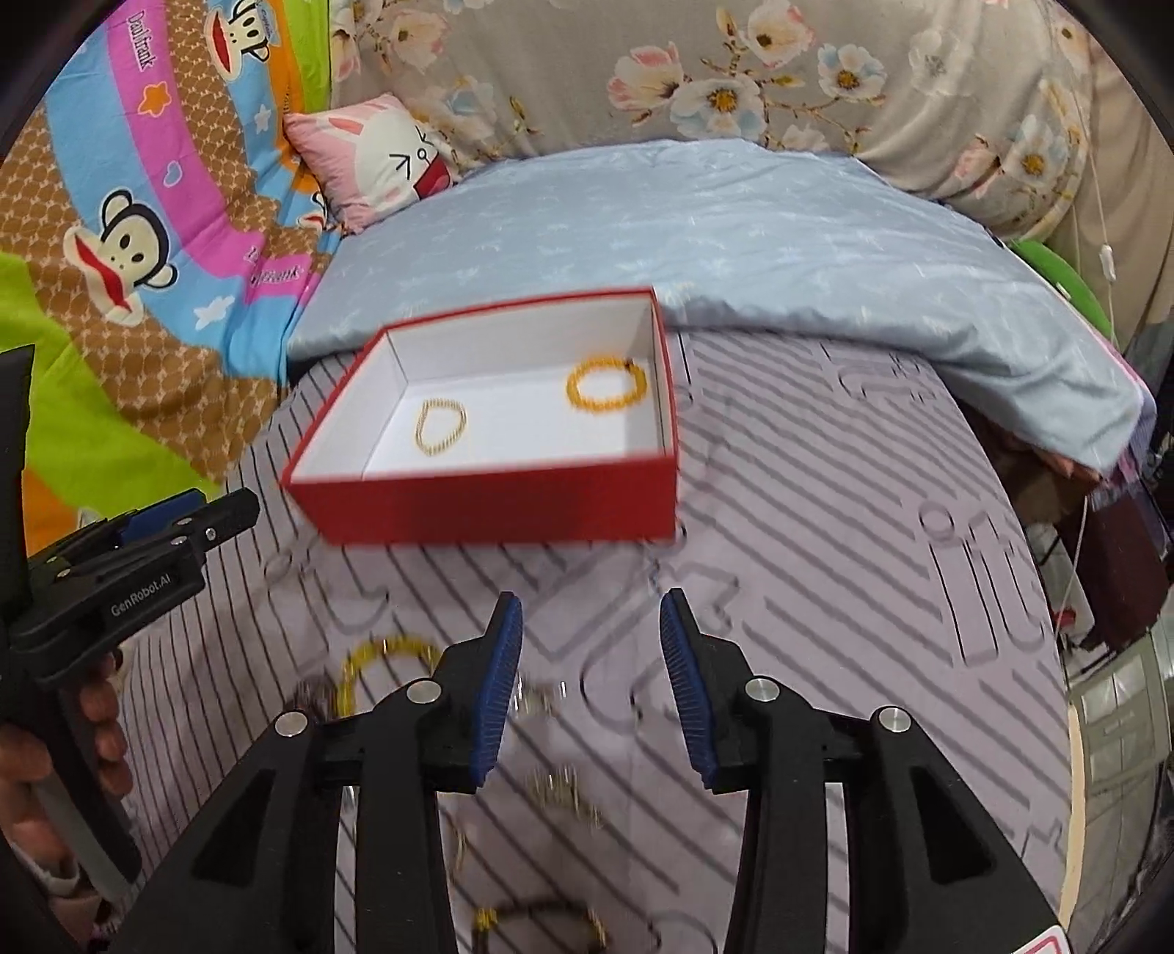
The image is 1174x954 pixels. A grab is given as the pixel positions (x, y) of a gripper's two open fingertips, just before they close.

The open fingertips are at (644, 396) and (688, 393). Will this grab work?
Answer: Yes

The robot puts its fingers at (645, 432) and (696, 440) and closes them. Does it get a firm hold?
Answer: Yes

